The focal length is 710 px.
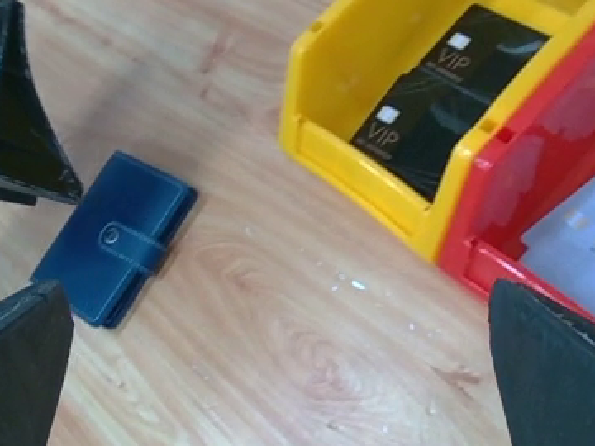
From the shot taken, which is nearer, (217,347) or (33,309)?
(33,309)

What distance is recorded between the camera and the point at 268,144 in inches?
17.80

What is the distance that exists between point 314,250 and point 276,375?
0.074 meters

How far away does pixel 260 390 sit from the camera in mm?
386

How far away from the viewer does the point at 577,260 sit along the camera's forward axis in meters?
0.347

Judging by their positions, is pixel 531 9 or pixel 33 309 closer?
pixel 33 309

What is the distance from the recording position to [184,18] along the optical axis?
1.733 ft

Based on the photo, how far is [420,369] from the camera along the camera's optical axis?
14.20 inches

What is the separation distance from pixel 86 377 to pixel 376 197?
0.209 m

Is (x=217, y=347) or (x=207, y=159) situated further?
(x=207, y=159)

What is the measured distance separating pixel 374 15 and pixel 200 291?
18.8 centimetres

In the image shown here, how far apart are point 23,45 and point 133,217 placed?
0.121 metres

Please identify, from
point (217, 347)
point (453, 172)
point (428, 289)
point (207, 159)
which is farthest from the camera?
point (207, 159)

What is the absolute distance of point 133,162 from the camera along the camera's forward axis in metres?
0.464

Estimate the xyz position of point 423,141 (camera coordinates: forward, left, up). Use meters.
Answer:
(0.402, -0.071, 0.046)

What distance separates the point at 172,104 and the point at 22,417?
39.3 cm

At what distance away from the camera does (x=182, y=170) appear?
0.468 m

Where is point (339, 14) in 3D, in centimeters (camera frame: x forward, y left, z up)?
(37.2, -2.2, 11.0)

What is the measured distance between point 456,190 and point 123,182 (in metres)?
0.231

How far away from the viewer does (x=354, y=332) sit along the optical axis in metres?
0.381

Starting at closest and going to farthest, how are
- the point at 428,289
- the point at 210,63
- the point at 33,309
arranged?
the point at 33,309, the point at 428,289, the point at 210,63

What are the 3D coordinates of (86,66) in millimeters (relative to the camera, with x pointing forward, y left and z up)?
(545, 164, 122)

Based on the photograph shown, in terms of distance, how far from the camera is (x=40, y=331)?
0.131 metres
